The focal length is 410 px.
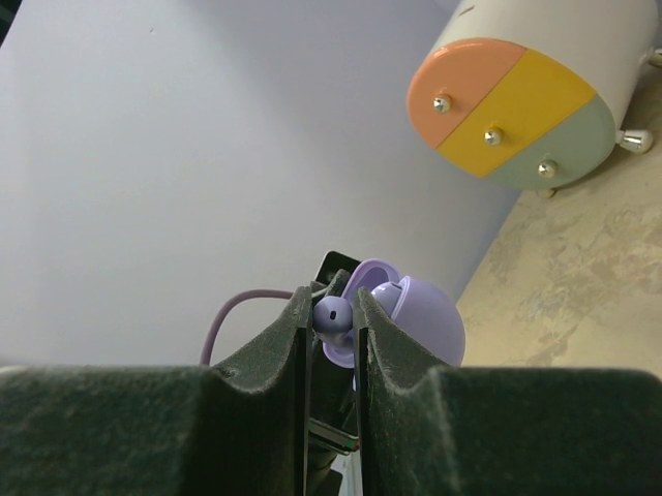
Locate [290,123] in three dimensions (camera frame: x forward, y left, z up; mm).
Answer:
(705, 83, 226)

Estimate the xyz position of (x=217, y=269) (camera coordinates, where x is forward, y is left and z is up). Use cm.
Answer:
(72.7, 21.5, -2.8)

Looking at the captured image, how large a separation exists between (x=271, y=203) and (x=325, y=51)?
0.277 metres

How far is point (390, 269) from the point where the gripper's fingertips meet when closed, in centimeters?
2.6

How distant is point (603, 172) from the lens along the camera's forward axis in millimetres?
483

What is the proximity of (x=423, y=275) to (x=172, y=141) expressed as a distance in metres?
0.503

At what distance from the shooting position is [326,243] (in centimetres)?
72.6

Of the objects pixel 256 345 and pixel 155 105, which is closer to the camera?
pixel 256 345

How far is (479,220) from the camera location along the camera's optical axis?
2.379 feet

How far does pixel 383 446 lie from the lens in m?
0.059

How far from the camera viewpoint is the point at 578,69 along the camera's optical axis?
38.2cm

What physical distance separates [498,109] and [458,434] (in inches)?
19.29

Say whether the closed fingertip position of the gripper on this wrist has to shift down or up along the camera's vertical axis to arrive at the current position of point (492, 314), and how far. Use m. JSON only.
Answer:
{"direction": "down", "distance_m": 0.069}

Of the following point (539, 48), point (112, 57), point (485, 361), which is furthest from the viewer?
point (112, 57)

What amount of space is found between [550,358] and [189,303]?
1.913ft

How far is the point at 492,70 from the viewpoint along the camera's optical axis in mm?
415

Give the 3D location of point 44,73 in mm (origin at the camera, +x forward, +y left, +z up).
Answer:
(691, 505, 310)

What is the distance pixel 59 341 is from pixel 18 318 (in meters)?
0.084

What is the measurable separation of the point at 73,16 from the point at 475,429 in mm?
901

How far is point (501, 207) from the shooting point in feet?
2.371

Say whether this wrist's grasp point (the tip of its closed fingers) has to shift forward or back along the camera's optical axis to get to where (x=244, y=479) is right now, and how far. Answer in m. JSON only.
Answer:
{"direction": "back", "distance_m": 0.103}

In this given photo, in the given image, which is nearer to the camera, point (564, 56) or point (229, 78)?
point (564, 56)

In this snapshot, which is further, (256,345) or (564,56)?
(564,56)

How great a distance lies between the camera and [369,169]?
714 millimetres

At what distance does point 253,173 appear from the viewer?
0.712m

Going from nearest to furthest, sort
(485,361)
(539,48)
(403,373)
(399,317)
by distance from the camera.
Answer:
(403,373)
(399,317)
(539,48)
(485,361)

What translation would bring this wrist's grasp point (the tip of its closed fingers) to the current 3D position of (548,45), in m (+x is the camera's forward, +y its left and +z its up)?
(0.231, -0.201, 0.213)
